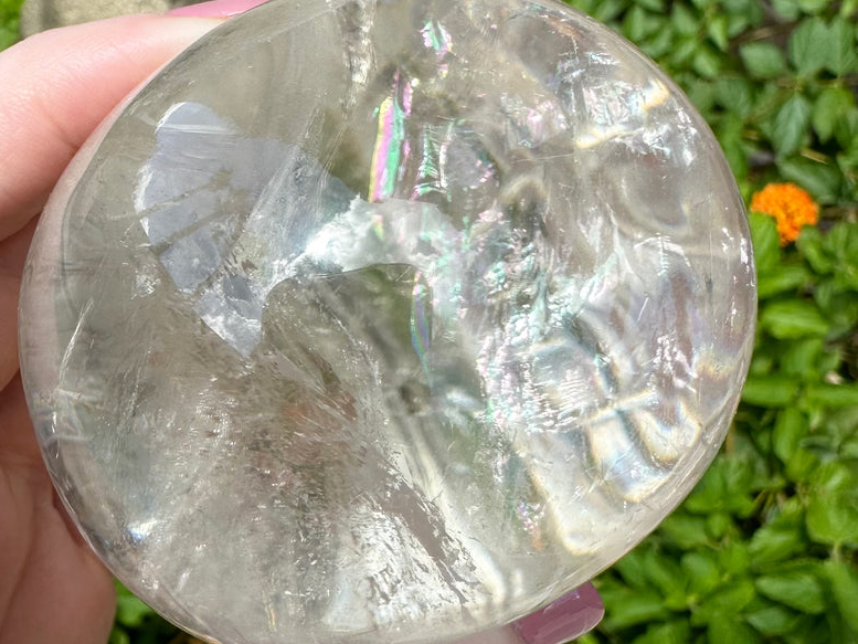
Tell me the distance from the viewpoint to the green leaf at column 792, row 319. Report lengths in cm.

53.6

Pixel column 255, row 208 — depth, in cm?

36.1

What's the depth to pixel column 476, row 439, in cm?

35.8

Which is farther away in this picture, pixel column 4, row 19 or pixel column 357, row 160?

pixel column 4, row 19

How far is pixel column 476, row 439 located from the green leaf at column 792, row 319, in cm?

21.9

